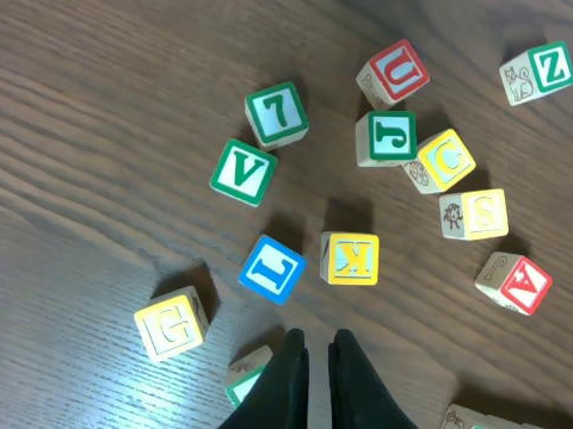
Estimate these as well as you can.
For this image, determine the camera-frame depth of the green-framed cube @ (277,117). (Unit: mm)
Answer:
About 223 millimetres.
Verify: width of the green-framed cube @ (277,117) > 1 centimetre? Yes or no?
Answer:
yes
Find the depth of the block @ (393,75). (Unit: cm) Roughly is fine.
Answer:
Maybe 23 centimetres.
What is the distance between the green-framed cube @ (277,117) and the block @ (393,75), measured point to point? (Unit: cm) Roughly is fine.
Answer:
Straight line: 8 centimetres.
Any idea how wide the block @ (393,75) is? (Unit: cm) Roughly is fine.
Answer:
Just about 4 centimetres.
